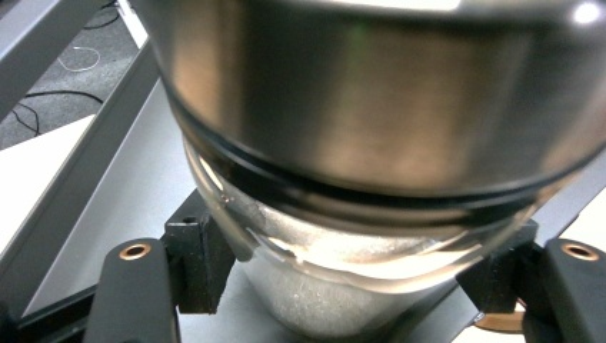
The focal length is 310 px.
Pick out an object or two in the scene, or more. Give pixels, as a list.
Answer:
- steel cup (372, 107)
- tray floor (122, 207)

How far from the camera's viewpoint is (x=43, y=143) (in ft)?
0.917

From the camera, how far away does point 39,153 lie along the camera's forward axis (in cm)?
27.1

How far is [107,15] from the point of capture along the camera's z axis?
61.97 inches
